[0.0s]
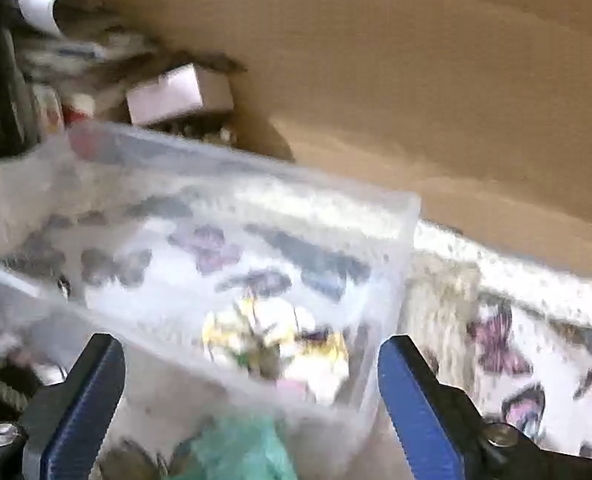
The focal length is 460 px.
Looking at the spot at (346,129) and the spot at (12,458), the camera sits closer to the spot at (12,458).
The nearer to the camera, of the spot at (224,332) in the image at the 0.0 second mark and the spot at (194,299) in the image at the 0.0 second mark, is the spot at (224,332) in the image at the 0.0 second mark.
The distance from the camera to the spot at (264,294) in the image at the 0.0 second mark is 30.1 cm.
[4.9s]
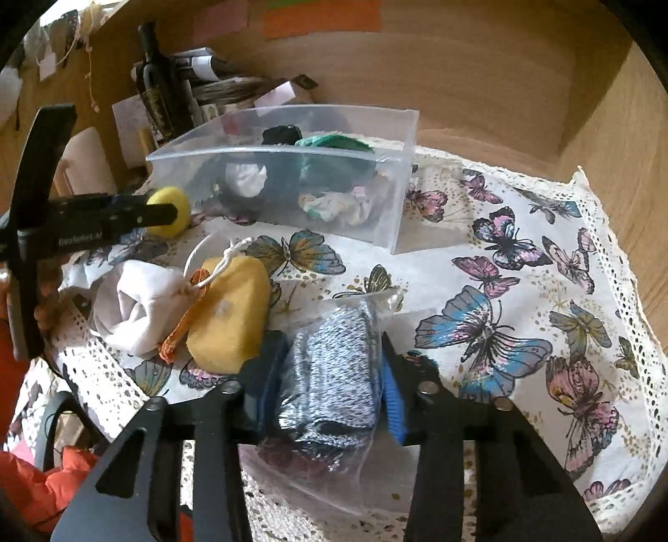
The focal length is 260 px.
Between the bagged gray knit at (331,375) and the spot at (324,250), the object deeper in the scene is the spot at (324,250).
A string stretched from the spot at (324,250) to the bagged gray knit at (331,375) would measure 11.4 cm.
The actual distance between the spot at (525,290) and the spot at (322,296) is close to 14.2 cm.
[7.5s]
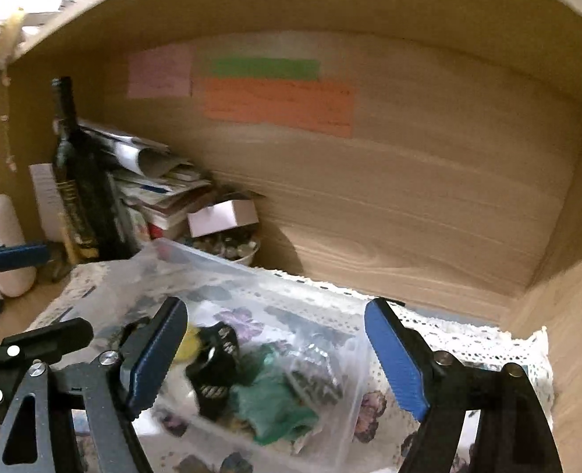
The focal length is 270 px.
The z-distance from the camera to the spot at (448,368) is 6.7 cm.
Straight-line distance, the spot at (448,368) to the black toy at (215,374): 16.7 cm.
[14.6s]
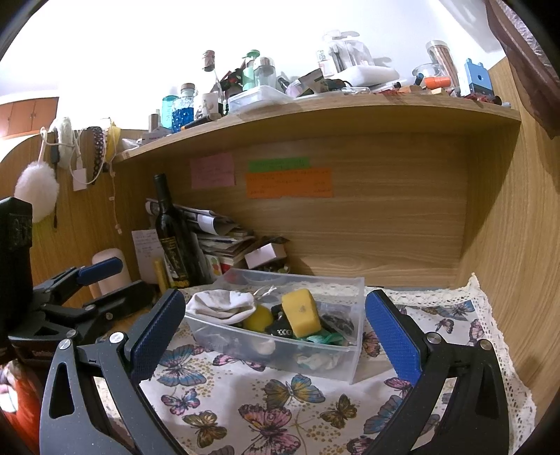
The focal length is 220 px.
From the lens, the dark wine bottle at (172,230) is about 40.8 cm away.
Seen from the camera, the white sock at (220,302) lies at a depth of 29.6 cm.
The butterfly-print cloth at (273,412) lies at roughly 19.0 cm from the camera.
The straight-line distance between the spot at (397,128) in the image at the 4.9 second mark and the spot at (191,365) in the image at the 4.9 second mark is 30.4 cm.
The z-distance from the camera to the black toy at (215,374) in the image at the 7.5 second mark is 18.2 cm.
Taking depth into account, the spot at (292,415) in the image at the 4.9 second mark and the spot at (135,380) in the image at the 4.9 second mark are 11.0 cm apart.
